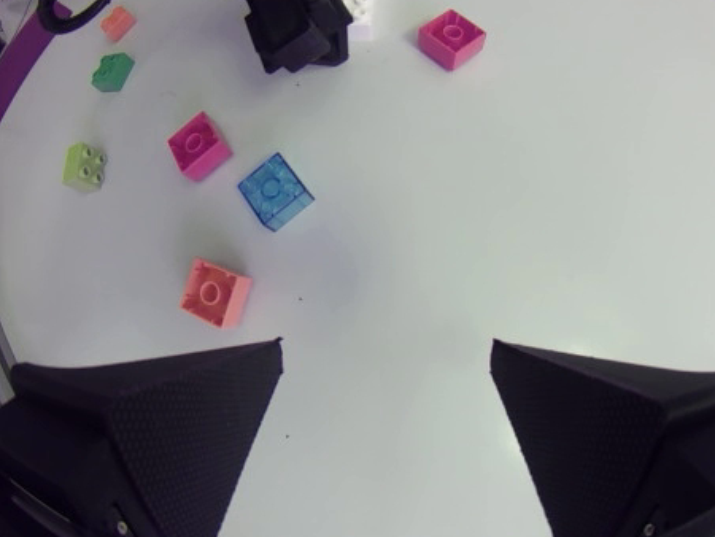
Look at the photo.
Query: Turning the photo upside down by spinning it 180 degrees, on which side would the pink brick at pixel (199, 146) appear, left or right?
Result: Right
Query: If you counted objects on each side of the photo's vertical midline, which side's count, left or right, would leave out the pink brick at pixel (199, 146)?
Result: Right
